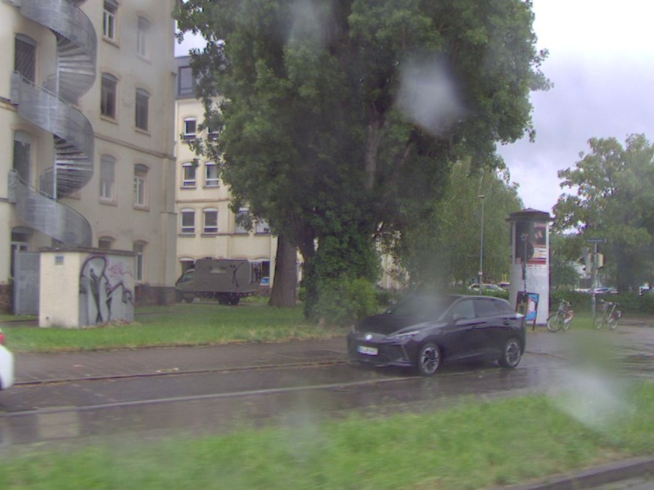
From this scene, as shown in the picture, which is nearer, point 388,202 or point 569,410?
point 569,410

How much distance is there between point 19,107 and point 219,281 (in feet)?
83.0

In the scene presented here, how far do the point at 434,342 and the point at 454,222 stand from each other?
36.8 metres

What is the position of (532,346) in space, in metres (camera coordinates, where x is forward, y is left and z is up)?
(18.73, -5.04, -2.42)

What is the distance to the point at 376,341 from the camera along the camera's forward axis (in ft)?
47.0

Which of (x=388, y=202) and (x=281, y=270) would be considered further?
(x=281, y=270)

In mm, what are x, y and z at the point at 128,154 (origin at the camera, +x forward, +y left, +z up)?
(36430, 9971, 4377)

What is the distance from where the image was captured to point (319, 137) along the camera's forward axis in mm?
20033

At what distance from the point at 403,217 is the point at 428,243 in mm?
8911

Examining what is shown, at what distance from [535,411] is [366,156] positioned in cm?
1439

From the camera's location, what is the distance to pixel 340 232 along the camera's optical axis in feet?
69.4

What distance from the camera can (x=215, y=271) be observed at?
51.3 metres

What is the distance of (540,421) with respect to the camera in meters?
7.20

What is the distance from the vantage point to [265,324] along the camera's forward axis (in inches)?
757

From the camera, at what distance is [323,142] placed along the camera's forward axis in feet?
66.2

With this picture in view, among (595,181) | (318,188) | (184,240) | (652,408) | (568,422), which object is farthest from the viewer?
(184,240)

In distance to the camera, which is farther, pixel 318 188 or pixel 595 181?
pixel 595 181

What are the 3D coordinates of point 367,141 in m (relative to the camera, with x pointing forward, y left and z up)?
(21.02, -1.07, 2.77)

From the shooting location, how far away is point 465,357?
1614 centimetres

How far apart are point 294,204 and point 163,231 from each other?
20.1 meters

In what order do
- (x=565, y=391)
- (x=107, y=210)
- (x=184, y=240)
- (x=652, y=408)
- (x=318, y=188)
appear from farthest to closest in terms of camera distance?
(x=184, y=240) > (x=107, y=210) > (x=318, y=188) > (x=565, y=391) > (x=652, y=408)

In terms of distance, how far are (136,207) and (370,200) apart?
745 inches

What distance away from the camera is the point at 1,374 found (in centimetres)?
907
